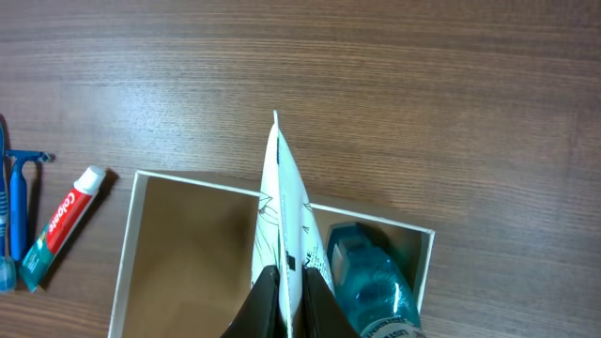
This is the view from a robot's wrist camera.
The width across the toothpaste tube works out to 2.1 centimeters.
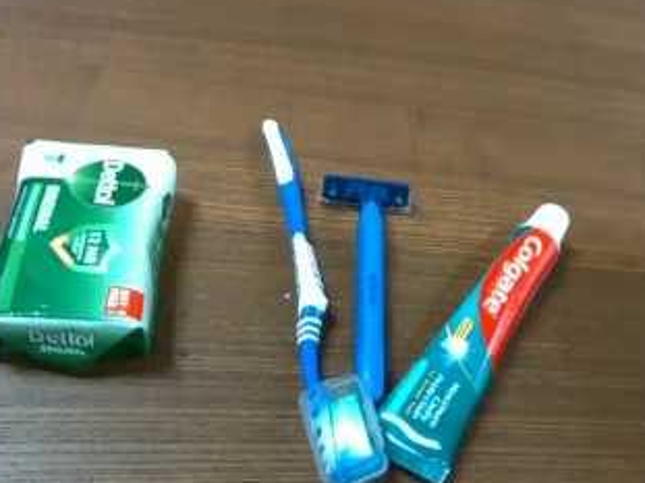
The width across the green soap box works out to 5.2 centimeters.
